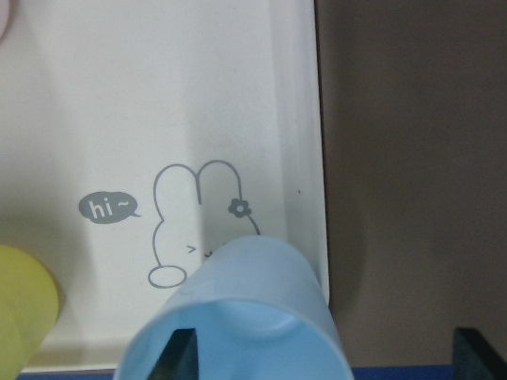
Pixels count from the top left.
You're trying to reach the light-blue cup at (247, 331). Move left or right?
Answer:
Left.
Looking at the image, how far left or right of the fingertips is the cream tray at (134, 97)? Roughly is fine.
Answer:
9 centimetres left.
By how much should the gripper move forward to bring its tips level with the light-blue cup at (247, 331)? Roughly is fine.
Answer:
5 centimetres.
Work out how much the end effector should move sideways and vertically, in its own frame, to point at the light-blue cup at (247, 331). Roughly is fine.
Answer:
4 centimetres left, then 2 centimetres down.
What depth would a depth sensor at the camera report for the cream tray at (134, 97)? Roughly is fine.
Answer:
20 centimetres.
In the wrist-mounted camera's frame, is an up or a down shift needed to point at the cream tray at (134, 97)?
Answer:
Up.
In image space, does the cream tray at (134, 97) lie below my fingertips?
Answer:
No.
